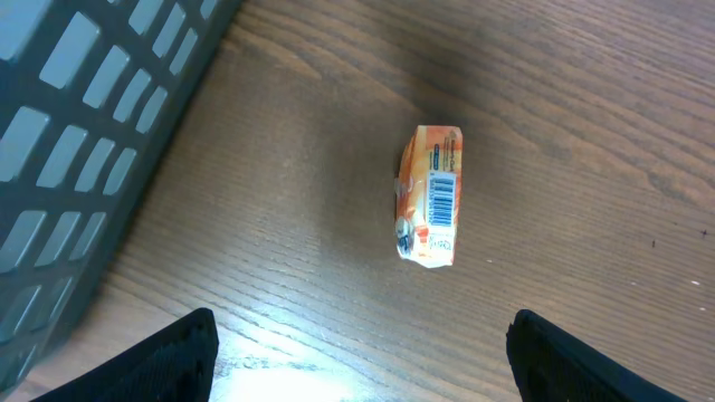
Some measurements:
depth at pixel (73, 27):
12.2 centimeters
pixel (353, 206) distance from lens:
24.7 centimeters
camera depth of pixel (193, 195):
24.3 centimeters
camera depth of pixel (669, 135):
26.1 centimeters
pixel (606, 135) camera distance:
25.9 centimeters
